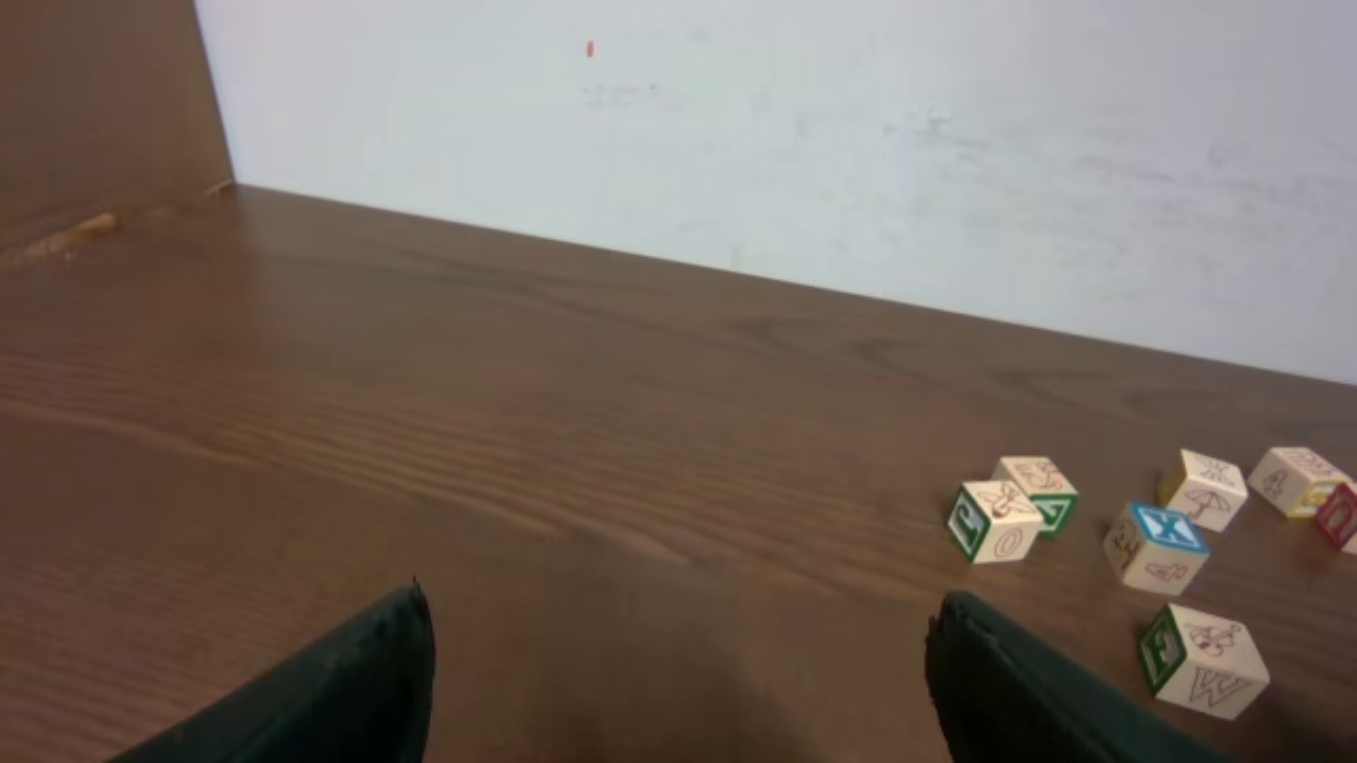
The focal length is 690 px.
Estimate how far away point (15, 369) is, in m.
0.389
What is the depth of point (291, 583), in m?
0.289
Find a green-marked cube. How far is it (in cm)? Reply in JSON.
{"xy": [1048, 488], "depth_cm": 35.3}
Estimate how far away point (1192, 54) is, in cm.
46.9
